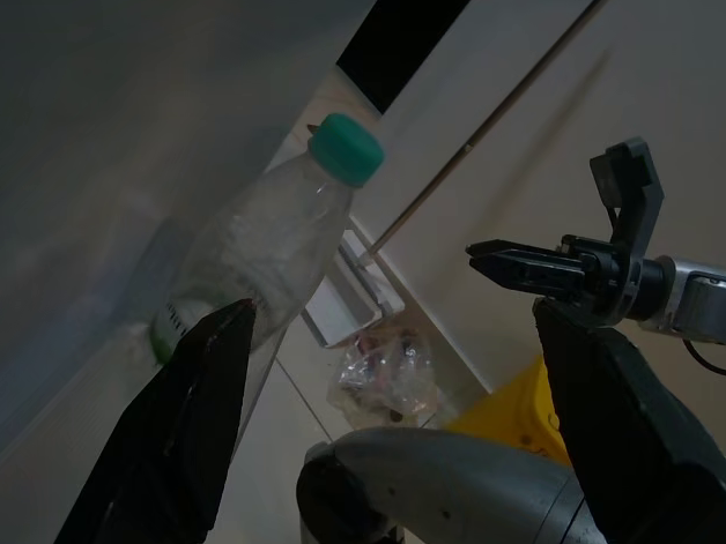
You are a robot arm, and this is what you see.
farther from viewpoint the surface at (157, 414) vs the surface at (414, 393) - The surface at (414, 393)
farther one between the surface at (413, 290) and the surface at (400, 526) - The surface at (413, 290)
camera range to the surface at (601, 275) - 12.2 in
